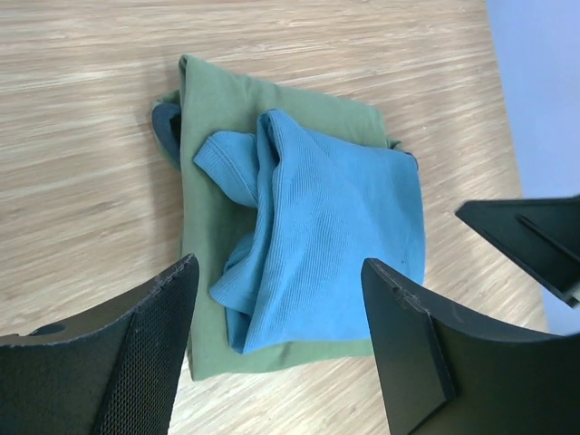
Between the spot at pixel (62, 205) and the spot at pixel (319, 81), the one closer to the camera is the spot at pixel (62, 205).
The distance between the lens and the spot at pixel (562, 351) is 4.6 cm.
Of the spot at pixel (275, 249) and the spot at pixel (298, 72), the one in front from the camera's view is the spot at pixel (275, 249).
The distance separating the spot at pixel (298, 72) and the spot at pixel (275, 249) is roughly 18.1 cm.
Between the spot at pixel (409, 104) and the spot at pixel (319, 81), the distance is 12.2 cm.
